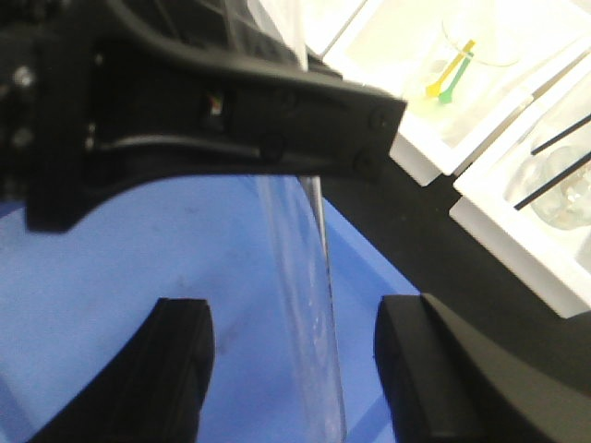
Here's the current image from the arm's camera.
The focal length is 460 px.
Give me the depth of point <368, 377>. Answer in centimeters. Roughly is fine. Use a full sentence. The camera is separated from point <368, 377> by 34 centimeters.
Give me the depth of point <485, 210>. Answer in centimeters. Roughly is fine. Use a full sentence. The camera is separated from point <485, 210> by 37 centimeters.
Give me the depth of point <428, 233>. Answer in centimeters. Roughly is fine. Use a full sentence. The camera is separated from point <428, 233> by 43 centimeters.
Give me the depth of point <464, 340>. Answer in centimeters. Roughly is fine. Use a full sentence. The camera is separated from point <464, 340> by 9 centimeters.
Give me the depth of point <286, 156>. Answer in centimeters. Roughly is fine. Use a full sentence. The camera is separated from point <286, 156> by 11 centimeters.
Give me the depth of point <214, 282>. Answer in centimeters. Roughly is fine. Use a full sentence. The camera is separated from point <214, 282> by 35 centimeters.
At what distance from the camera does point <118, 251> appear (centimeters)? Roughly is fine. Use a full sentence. From the lens, point <118, 251> is about 34 centimeters away.
